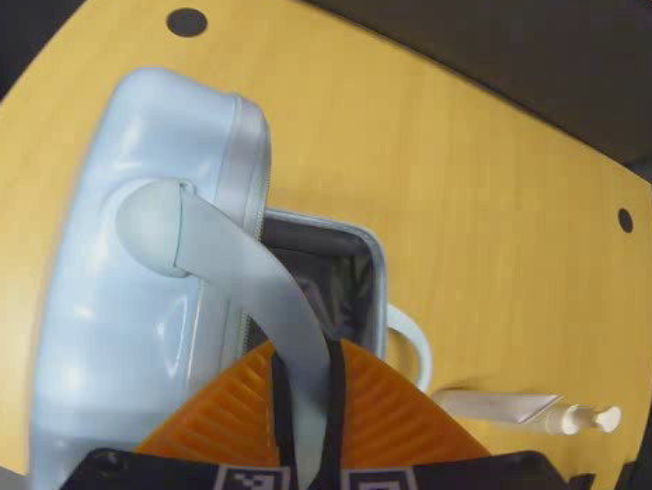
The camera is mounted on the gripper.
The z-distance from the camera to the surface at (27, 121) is 38.4 centimeters.
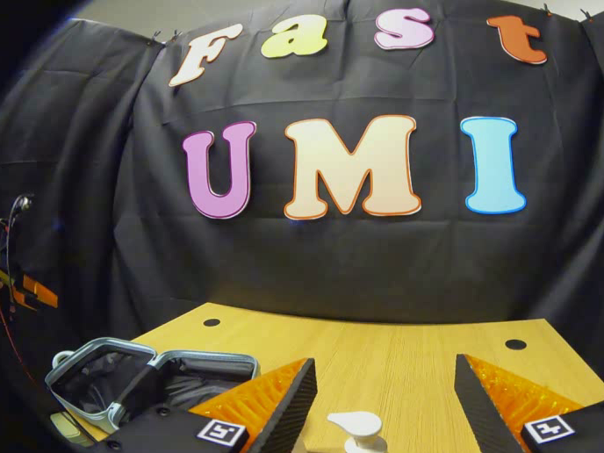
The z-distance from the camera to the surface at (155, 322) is 105.4 centimeters.
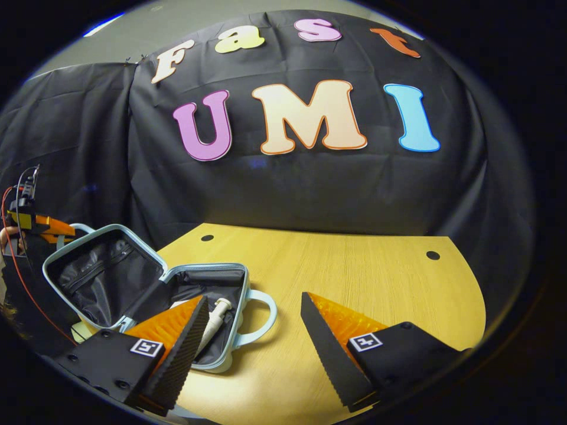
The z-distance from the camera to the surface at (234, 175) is 72.9 centimeters.
